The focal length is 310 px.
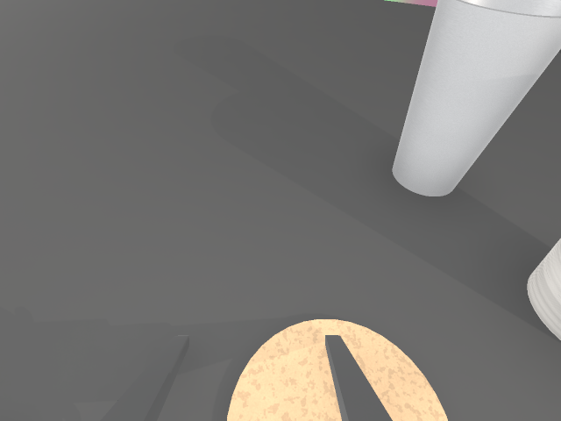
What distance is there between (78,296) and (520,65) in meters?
0.24

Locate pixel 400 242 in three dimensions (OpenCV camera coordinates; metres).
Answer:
(0.073, 0.020, 0.189)

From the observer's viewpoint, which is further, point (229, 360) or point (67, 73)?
point (67, 73)

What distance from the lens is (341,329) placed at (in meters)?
0.14

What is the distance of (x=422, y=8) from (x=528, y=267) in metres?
0.62

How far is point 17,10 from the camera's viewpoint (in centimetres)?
47.1

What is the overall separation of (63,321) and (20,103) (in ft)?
0.80

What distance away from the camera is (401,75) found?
37.0 cm

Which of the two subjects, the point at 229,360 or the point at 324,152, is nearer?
the point at 229,360

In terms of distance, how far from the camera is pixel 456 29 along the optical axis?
151mm

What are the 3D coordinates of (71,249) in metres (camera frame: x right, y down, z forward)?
(-0.118, 0.022, 0.174)

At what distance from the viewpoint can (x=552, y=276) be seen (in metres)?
0.15

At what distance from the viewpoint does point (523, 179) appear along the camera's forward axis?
240 millimetres

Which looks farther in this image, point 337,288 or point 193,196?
point 193,196

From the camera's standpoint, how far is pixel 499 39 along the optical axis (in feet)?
0.47

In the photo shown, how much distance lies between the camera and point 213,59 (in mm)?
377

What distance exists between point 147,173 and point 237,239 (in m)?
0.09
